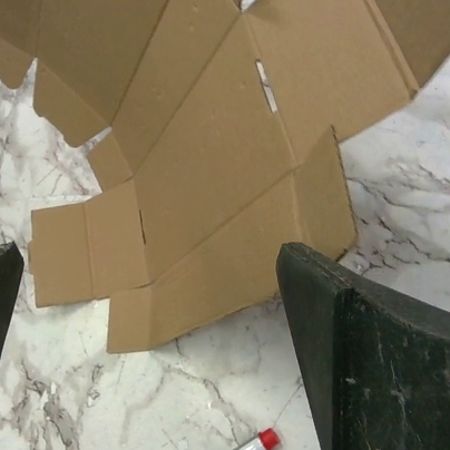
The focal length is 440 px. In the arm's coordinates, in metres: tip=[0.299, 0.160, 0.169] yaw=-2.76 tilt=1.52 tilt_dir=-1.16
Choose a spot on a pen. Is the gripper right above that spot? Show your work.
Pen: pixel (261, 444)
Where the gripper would land: (275, 361)
Gap right in the image ~ -0.013 m
Gap up in the image ~ -0.044 m
Image right, in the arm's axes = (cos(yaw), sin(yaw)) = (cos(-2.76), sin(-2.76)) = (-0.928, -0.372)
Image up, in the arm's axes = (-sin(yaw), cos(yaw)) = (0.372, -0.928)
Move = gap right * image right + gap up * image up = -0.013 * (-0.928, -0.372) + (-0.044) * (0.372, -0.928) = (-0.004, 0.046) m
New position = tip + move = (0.299, 0.160) + (-0.004, 0.046) = (0.295, 0.206) m
Length of the move = sqrt((-0.004)**2 + 0.046**2) = 0.046 m
Lined up (within 0.02 m)? 0.046 >= 0.02, so no
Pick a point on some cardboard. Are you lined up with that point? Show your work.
Cardboard: pixel (226, 105)
Where the gripper would land: (275, 361)
Gap right in the image ~ 0.020 m, after correcting for the viewing angle (in raw pixels, the point is left of the landing spot)
Gap up in the image ~ 0.108 m
Image right, in the arm's axes = (cos(yaw), sin(yaw)) = (cos(-2.76), sin(-2.76)) = (-0.928, -0.372)
Image up, in the arm's axes = (-sin(yaw), cos(yaw)) = (0.372, -0.928)
Move = gap right * image right + gap up * image up = 0.020 * (-0.928, -0.372) + 0.108 * (0.372, -0.928) = (0.022, -0.108) m
New position = tip + move = (0.299, 0.160) + (0.022, -0.108) = (0.321, 0.052) m
Length of the move = sqrt(0.022**2 + (-0.108)**2) = 0.110 m
Lined up (within 0.02 m)? 0.110 >= 0.02, so no
